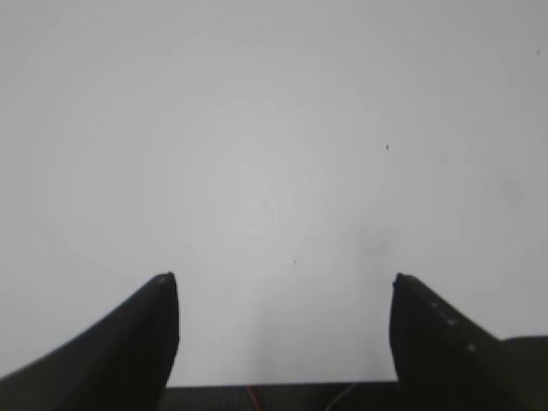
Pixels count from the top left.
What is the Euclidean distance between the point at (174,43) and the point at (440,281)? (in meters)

0.269 meters

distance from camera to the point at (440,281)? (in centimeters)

29.2 centimeters

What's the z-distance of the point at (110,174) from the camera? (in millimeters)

318 millimeters

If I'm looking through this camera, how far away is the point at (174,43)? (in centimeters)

33.7 centimeters

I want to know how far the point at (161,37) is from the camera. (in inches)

13.3 inches

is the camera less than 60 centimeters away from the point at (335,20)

yes

